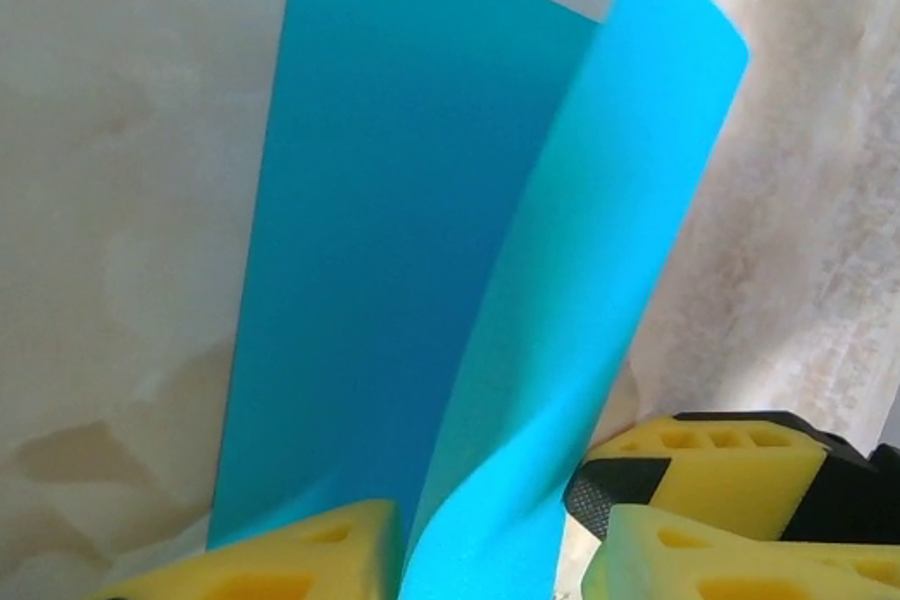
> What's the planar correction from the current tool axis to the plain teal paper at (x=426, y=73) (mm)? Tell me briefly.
Shift 11 millimeters to the left and 57 millimeters up.
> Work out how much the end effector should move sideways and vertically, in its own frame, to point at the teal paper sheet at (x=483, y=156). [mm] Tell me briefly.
Shift 4 millimeters to the left and 43 millimeters up.
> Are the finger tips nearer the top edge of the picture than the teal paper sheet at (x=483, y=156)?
No.
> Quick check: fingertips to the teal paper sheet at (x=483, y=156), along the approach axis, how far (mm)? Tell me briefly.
36 millimeters along the approach axis.
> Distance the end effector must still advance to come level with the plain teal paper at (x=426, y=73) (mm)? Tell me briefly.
About 28 millimeters along the axis.
